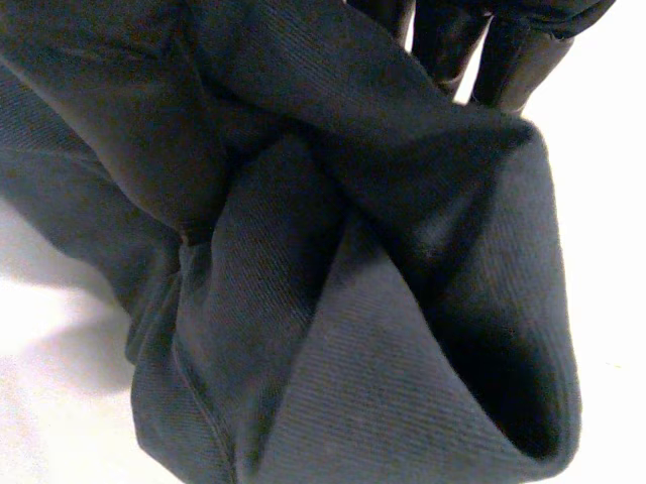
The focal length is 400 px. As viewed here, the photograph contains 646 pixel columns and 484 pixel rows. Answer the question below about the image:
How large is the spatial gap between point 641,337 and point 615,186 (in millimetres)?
186

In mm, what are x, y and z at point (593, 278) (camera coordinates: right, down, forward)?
(346, 51, 498)

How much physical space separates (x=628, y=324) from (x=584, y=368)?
7.6cm

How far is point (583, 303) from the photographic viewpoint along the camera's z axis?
50.3cm

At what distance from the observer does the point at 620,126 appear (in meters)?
0.485

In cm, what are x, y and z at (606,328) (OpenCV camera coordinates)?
(35.8, 11.2, 49.2)

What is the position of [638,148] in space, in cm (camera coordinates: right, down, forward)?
(38.6, -10.9, 47.7)

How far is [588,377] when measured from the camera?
501 millimetres

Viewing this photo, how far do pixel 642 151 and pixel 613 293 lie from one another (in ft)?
0.578

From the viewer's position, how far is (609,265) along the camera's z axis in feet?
1.610

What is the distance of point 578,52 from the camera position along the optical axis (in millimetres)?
504

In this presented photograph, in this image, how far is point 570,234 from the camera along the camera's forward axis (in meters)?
0.509

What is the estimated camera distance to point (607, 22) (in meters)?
0.490

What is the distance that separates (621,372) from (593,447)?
4.08 inches

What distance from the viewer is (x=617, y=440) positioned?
48.7 centimetres

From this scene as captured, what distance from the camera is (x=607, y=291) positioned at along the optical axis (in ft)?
1.612
